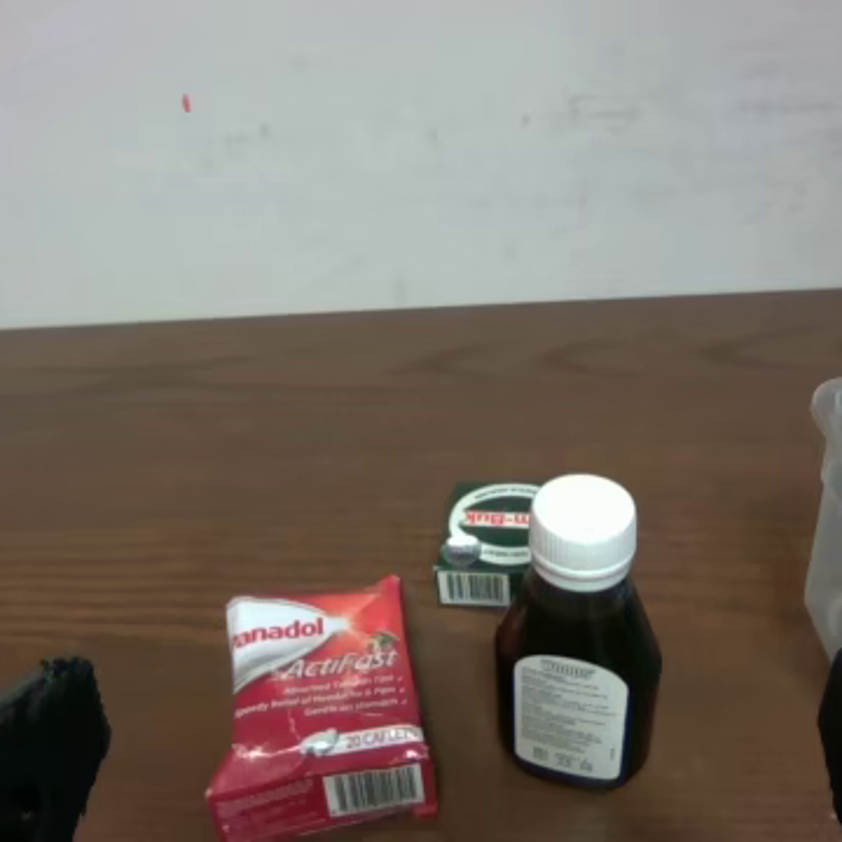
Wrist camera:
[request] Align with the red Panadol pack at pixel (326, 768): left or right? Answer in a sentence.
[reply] To bring the tool in line with the red Panadol pack at pixel (326, 768), nudge it left.
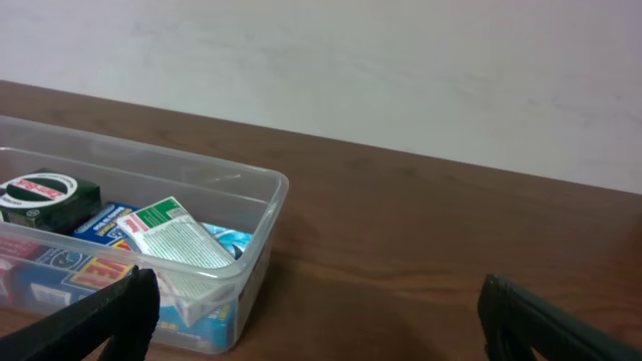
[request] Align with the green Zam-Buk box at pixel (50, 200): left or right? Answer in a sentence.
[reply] To bring the tool in line with the green Zam-Buk box at pixel (50, 200), nudge it left.
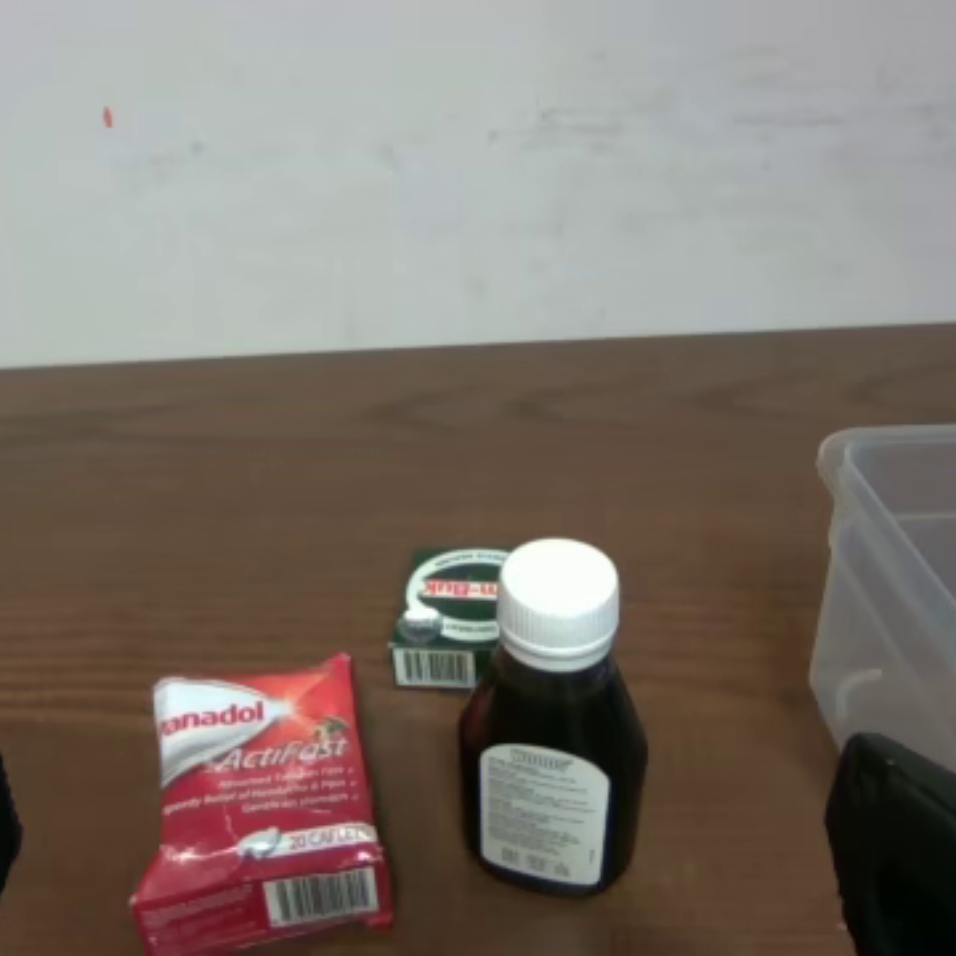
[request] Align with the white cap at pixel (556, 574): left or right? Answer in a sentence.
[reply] To bring the tool in line with the white cap at pixel (556, 574), nudge it right.
